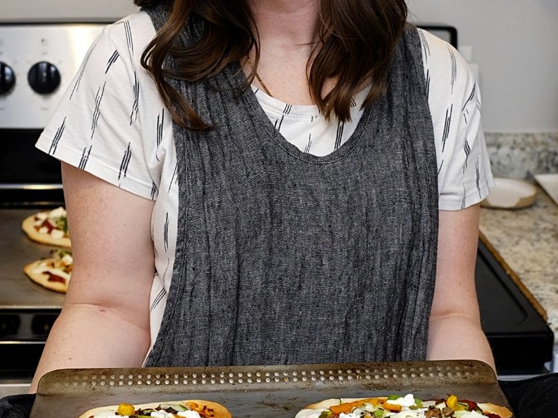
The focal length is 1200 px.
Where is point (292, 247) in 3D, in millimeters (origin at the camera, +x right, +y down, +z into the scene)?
(16, 44, 1377)

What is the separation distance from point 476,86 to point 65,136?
1.65 ft

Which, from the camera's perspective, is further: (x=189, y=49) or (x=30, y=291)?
(x=30, y=291)

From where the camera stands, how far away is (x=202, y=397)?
1275 millimetres

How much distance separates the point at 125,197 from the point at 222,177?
4.4 inches

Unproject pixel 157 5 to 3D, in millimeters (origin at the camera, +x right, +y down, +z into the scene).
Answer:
(-142, -238, 1391)

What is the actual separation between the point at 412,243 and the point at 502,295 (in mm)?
400

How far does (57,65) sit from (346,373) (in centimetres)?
96

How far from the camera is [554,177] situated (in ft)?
7.31

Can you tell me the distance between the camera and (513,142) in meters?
2.24

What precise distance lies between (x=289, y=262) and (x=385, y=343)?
6.1 inches

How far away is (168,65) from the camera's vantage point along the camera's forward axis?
4.46 feet

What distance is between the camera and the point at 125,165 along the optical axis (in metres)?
1.35

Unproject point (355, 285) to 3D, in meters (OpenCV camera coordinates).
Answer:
(0.09, 0.09, 1.39)

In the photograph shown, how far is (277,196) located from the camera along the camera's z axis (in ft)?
4.50

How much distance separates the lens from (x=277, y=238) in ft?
4.51

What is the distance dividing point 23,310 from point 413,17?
3.03ft

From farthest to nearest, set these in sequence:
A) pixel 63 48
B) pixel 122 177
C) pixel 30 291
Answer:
pixel 63 48
pixel 30 291
pixel 122 177

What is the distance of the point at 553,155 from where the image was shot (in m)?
2.26

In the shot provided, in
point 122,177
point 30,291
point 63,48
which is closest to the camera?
point 122,177

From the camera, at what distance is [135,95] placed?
1.36 m

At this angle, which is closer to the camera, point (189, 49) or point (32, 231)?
point (189, 49)

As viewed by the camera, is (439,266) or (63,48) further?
(63,48)
